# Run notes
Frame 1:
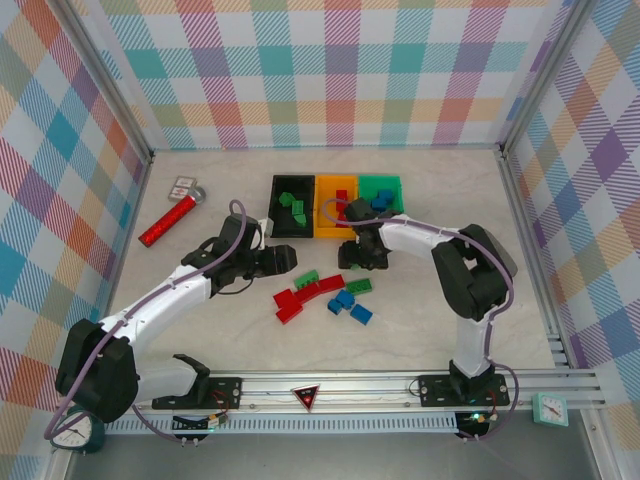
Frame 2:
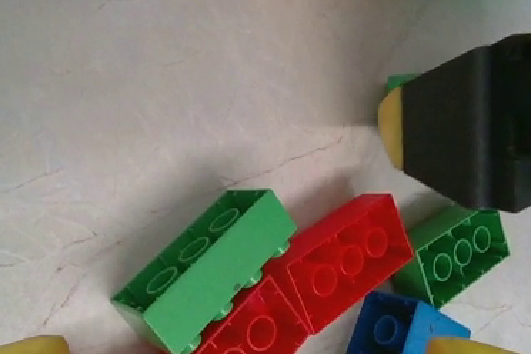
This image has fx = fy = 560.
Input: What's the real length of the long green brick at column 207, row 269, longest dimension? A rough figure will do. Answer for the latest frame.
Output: around 6 cm
